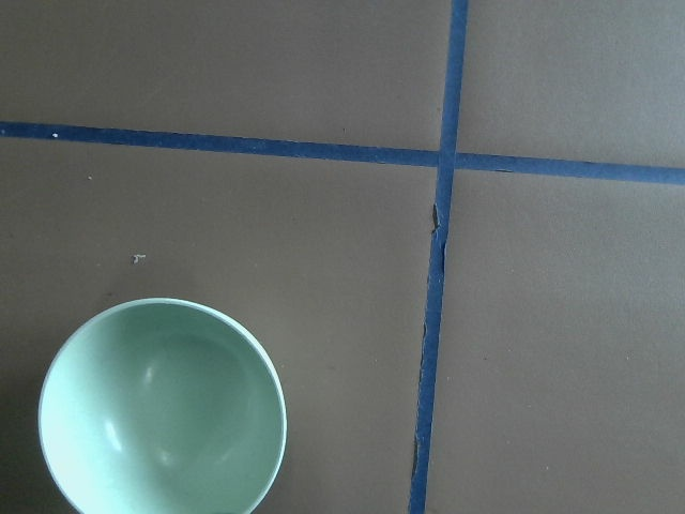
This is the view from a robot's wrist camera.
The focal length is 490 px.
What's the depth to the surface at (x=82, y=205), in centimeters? 31.6 cm.
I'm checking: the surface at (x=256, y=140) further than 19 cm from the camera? Yes.
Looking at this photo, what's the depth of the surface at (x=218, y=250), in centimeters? 31.6 cm.
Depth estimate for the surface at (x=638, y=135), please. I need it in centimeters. 30.6 cm.
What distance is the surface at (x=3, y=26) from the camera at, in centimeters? 31.2 cm.
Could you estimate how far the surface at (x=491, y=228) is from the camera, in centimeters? 31.1 cm.
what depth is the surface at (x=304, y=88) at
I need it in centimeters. 30.9 cm.
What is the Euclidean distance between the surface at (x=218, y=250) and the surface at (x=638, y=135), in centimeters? 27.2 cm.
